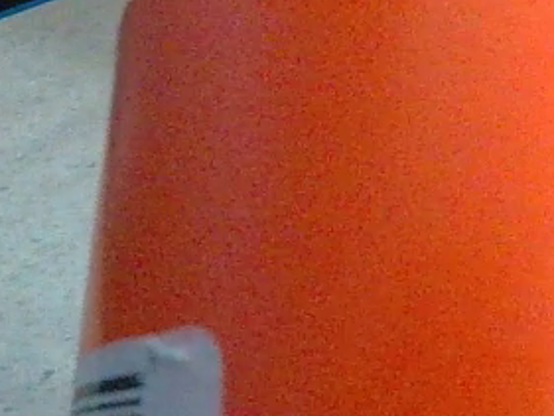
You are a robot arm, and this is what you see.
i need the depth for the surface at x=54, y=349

around 0.418 m

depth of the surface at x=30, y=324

around 0.431 m

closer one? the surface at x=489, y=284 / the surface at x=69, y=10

the surface at x=489, y=284

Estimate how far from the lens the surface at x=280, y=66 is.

around 0.052 m

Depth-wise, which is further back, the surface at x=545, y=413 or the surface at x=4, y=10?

the surface at x=4, y=10

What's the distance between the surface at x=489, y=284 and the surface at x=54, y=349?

around 0.401 m

